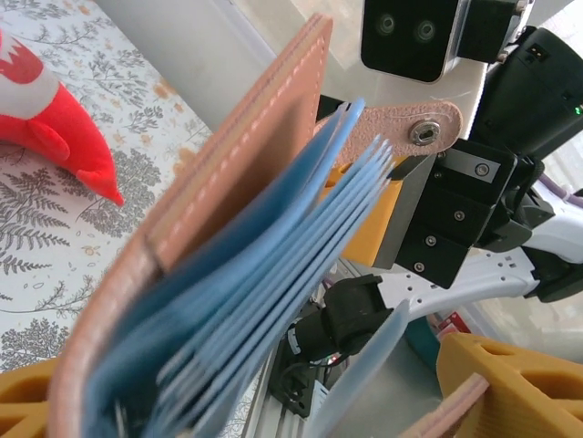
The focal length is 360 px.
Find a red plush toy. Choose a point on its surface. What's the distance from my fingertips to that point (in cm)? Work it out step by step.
Where the fingertips would meet: pixel (295, 352), depth ≈ 9.3 cm
Red plush toy: pixel (43, 119), depth ≈ 32.1 cm
Ahead = object depth - fingertip depth = 32.1 - 9.3 = 22.8 cm
Right of the fingertips ≈ -22.3 cm
Down from the fingertips ≈ -12.5 cm
Total distance = √(ahead² + right² + down²) = √(22.8² + (-22.3)² + (-12.5)²) = 34.3 cm
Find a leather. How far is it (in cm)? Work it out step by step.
Position in the image: (393, 122)
Opposite edges: (394, 106), (400, 155)
Apparent size = √((400 - 394)² + (155 - 106)²) = 49 px
Actual size ≈ 1.7 cm
Distance from the camera = focal length × actual size / apparent size = 360 × 1.7 / 49 = 12.5 cm
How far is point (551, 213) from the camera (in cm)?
28.3
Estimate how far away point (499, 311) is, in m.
0.894
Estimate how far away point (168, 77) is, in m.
0.754
